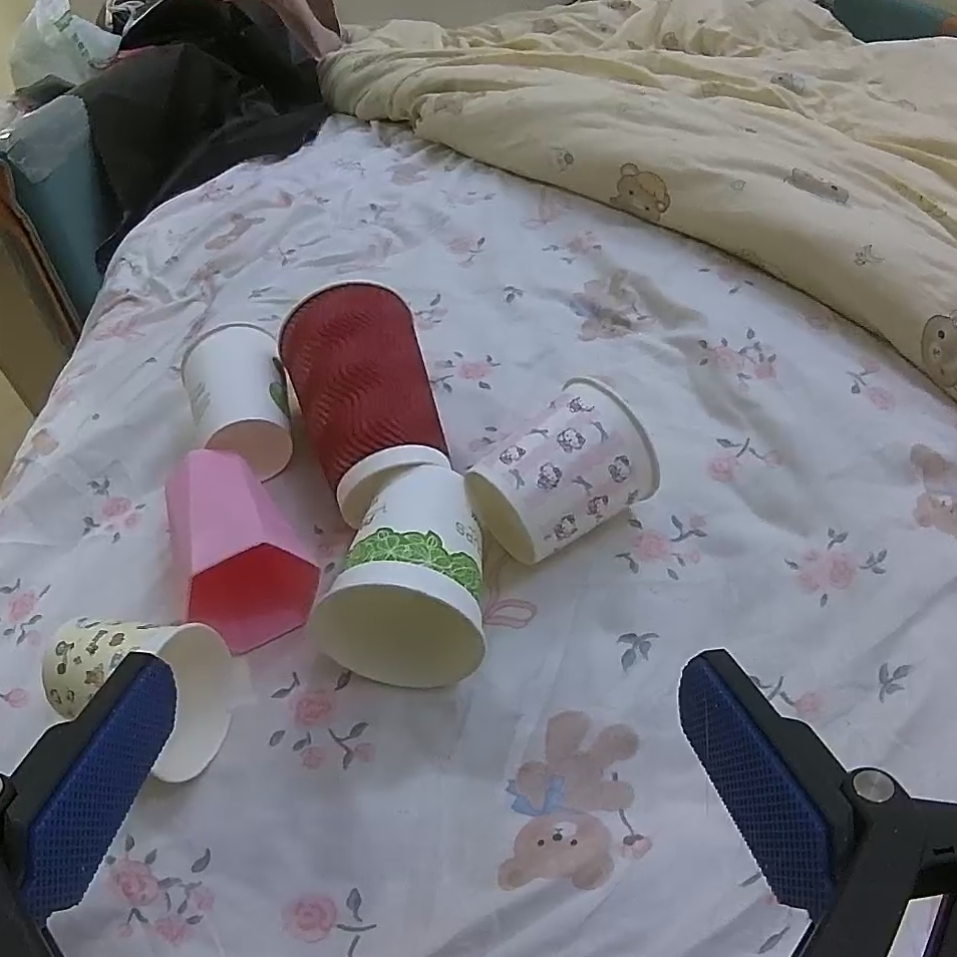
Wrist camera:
gripper opening for the red cup ... 7.3 cm.
foreground pick, the red cup vs the yellow duvet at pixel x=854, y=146 ... The red cup.
